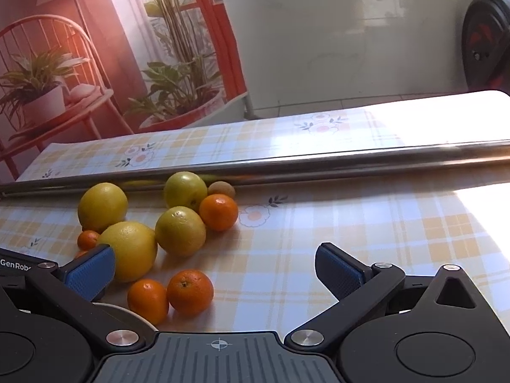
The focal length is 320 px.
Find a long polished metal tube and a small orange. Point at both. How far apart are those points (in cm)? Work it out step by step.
Long polished metal tube: pixel (355, 163), depth ~ 29.7 cm
Small orange: pixel (219, 211), depth ~ 29.5 cm
Difference across the image ~ 14.5 cm
Depth difference = 29.7 - 29.5 = 0.2 cm
Total distance = sqrt(difference across the image**2 + depth difference**2) = sqrt(14.5**2 + 0.2**2) = 14.5 cm
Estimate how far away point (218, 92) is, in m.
1.170
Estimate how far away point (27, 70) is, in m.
0.797
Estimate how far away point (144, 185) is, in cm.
38.5
